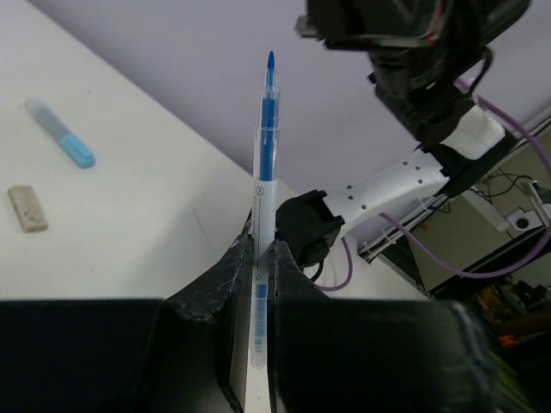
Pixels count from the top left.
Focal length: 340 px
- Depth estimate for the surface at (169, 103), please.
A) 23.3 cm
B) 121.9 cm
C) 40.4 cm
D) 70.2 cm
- D)
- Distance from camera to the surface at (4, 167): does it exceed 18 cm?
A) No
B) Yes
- B)
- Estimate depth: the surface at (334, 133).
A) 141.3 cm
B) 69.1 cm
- B)
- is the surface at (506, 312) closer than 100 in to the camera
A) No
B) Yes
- A)
